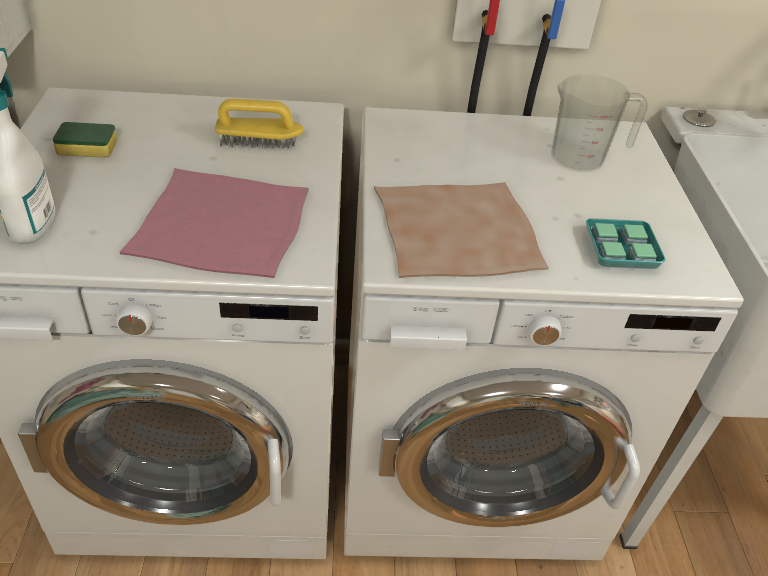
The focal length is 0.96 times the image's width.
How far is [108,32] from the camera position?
57.95 inches

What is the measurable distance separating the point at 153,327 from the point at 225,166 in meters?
0.34

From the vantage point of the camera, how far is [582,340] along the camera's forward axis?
3.947 ft

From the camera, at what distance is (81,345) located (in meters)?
1.18

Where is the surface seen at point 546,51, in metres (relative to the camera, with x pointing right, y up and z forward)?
(0.321, 0.467, 1.457)

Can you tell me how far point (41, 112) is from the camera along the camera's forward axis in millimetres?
1417

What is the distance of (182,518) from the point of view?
1.45 metres

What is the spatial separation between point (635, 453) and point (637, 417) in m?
0.07

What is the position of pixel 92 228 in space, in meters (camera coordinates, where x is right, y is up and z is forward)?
(-0.462, 0.094, 1.169)

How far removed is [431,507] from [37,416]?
0.75 meters

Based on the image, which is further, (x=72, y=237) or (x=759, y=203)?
(x=759, y=203)

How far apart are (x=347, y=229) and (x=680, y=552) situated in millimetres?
1113

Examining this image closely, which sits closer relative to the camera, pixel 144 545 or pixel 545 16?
pixel 545 16

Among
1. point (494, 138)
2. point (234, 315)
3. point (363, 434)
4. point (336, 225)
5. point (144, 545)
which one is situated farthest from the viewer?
point (144, 545)

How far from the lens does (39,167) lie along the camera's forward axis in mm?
1112

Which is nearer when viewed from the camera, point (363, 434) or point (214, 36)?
point (363, 434)

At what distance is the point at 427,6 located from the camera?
57.00 inches

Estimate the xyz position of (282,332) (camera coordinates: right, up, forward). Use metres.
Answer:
(-0.160, -0.070, 1.164)

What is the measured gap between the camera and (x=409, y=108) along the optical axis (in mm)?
1596

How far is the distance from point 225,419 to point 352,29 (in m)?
0.80

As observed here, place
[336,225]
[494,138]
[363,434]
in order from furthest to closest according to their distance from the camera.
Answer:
1. [494,138]
2. [363,434]
3. [336,225]

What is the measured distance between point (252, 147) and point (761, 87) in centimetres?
108.4

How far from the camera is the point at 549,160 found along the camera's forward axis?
1416 millimetres
